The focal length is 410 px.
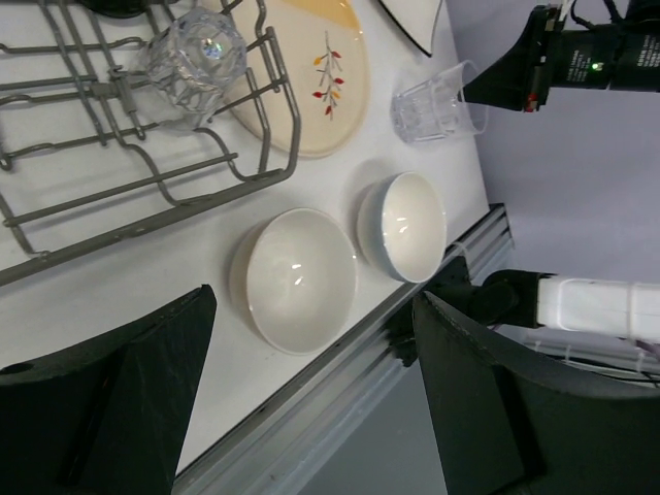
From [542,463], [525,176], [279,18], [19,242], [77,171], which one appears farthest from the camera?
[525,176]

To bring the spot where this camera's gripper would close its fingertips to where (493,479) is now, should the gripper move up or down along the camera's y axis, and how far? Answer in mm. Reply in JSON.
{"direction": "down", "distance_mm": 28}

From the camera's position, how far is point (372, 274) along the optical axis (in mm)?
476

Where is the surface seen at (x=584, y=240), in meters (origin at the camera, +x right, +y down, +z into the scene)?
(0.434, -0.016, 0.679)

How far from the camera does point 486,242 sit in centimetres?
68.6

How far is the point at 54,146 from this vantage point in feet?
0.83

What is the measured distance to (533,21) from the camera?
406mm

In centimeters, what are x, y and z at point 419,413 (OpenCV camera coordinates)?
(12.1, 21.7, 53.6)

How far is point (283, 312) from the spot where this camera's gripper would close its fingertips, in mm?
228

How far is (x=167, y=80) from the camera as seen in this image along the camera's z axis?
25.2 cm

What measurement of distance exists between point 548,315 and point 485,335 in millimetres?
386

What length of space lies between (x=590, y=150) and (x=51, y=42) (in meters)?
0.68

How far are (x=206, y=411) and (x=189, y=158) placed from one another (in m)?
0.20

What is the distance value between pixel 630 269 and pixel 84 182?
0.77 meters

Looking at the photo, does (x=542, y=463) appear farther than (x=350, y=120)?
No

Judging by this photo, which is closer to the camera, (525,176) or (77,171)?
(77,171)

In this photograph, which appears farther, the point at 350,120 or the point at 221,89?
the point at 350,120

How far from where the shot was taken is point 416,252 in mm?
471

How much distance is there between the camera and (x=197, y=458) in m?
0.32

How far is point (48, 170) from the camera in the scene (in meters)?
0.25

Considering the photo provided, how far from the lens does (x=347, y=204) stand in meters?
0.45

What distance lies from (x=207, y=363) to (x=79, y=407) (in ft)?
0.89

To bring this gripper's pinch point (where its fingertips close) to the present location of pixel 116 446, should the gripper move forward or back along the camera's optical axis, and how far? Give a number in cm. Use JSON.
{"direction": "back", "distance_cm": 6.6}

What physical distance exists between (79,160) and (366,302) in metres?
0.32

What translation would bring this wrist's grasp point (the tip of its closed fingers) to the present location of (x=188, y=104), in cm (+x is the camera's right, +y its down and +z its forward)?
(-8.8, -11.5, 12.0)

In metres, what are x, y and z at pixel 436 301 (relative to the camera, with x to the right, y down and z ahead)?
(0.035, 0.017, 0.130)

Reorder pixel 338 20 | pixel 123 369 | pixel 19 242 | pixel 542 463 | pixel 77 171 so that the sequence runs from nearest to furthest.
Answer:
pixel 542 463 → pixel 123 369 → pixel 19 242 → pixel 77 171 → pixel 338 20
